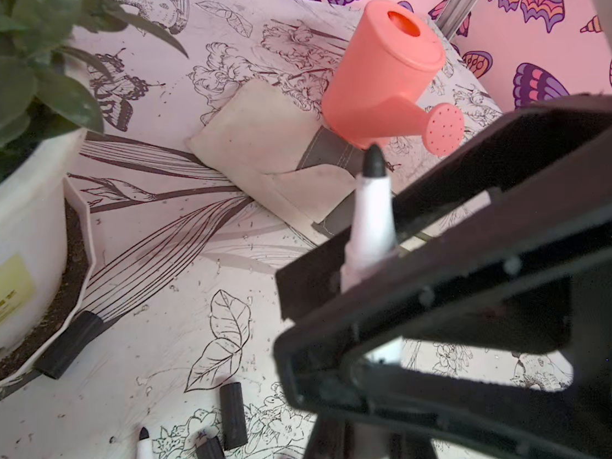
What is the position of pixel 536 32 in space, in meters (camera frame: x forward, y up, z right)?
(0.566, 0.320, 0.397)

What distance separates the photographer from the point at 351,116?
0.398m

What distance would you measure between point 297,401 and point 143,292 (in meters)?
0.224

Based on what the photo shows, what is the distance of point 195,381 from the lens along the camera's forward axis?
10.21 inches

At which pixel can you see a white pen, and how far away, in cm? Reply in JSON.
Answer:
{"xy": [370, 221], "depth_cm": 7.8}

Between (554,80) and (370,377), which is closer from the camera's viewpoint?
(370,377)

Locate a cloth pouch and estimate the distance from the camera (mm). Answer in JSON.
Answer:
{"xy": [260, 141], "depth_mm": 361}

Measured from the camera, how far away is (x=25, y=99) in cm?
11.3

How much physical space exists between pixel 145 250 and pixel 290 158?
0.146 meters

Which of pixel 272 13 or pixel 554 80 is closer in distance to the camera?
pixel 272 13

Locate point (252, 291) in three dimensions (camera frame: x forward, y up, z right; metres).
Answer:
(0.300, -0.043, -0.038)

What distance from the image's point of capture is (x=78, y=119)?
0.127 metres

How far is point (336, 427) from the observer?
0.075 metres

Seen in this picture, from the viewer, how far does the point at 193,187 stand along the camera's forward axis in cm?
32.5

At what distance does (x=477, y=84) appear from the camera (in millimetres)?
621

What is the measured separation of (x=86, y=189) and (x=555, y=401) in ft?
1.019

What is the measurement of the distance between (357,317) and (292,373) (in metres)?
0.019

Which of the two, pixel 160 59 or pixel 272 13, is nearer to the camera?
pixel 160 59

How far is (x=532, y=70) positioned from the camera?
0.587m
